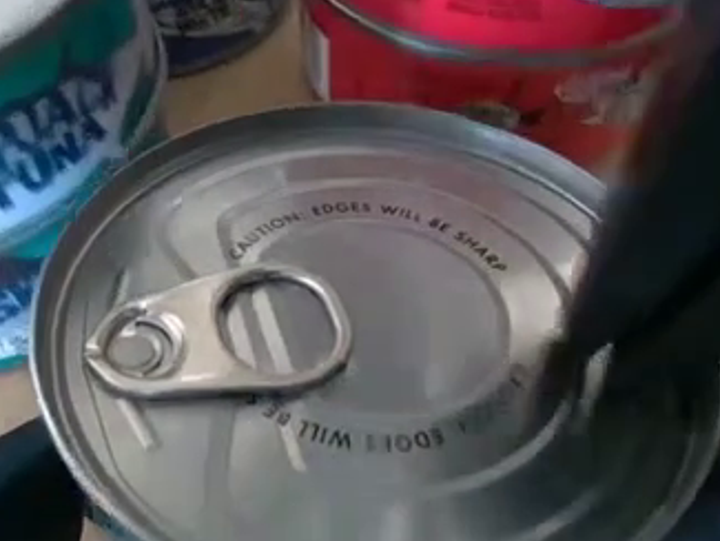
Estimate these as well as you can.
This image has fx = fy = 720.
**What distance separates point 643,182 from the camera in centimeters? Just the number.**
7.2

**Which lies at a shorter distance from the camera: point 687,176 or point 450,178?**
point 687,176

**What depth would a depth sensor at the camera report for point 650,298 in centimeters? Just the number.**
7.5

